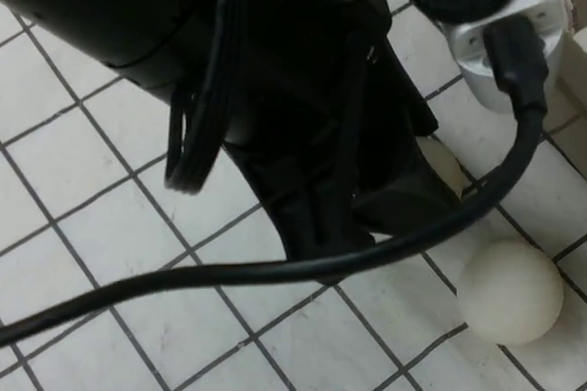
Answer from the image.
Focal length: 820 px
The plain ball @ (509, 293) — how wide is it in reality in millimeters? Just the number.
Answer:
40
